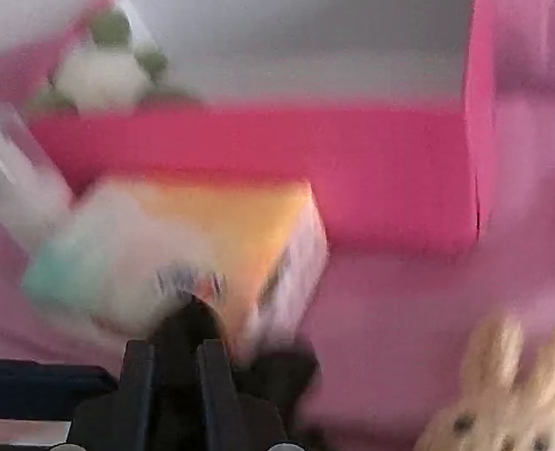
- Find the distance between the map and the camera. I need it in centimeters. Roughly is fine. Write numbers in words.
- Not visible
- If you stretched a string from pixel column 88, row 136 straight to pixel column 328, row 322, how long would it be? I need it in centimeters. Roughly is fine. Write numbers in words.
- Fifteen centimetres
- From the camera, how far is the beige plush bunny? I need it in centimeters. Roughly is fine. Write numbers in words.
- Fifteen centimetres
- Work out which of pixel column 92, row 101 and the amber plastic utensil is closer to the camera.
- No amber plastic utensil visible
